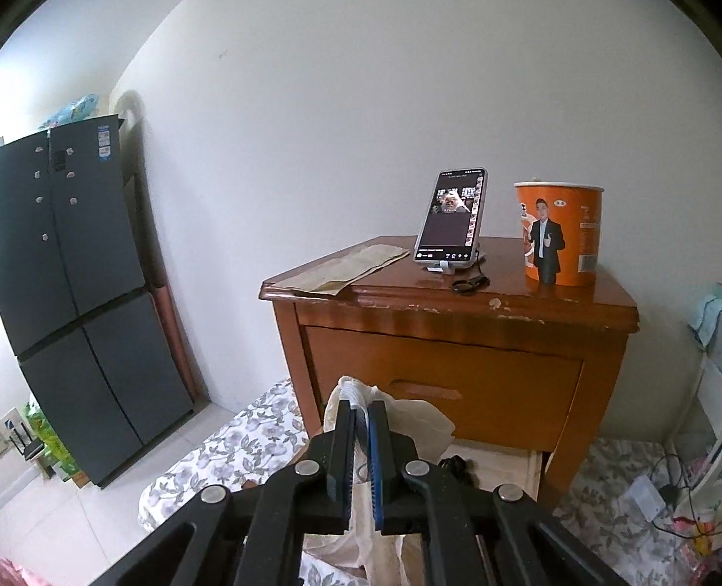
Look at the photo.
Q1. how far apart pixel x=268, y=508 and pixel x=363, y=76
Use cm.
A1. 84.0

Q2. how far apart pixel x=451, y=119 and pixel x=309, y=426
Use cm.
A2. 71.3

Q3. how far apart pixel x=508, y=472 and pixel x=318, y=93
Use cm.
A3. 97.3

Q4. camera to pixel x=268, y=508 distance pls
Use cm.
A4. 5.7

Q5. Which one is closer up, pixel x=318, y=93 or pixel x=223, y=230?
A5. pixel x=318, y=93

